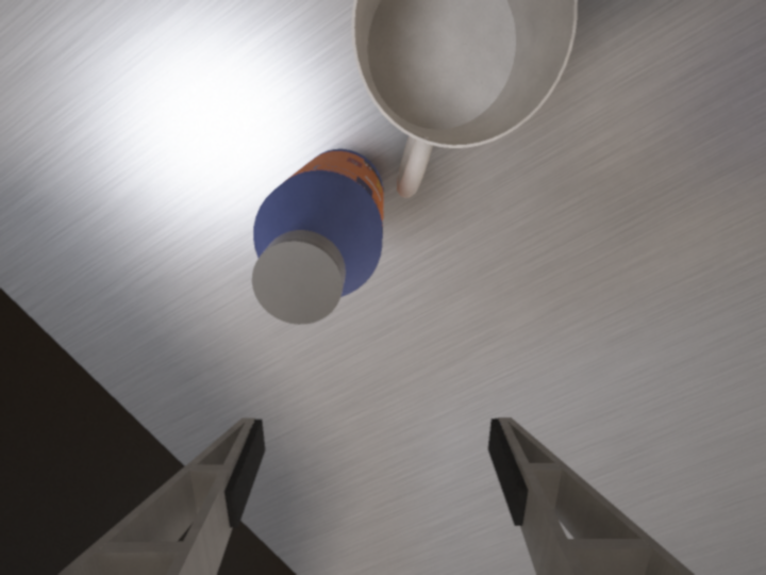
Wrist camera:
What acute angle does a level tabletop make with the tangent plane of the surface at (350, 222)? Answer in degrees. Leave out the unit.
64
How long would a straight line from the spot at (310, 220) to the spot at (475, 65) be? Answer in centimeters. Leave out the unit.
16.5
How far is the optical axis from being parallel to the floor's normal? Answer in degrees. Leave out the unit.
24
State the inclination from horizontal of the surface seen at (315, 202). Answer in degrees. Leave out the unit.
64
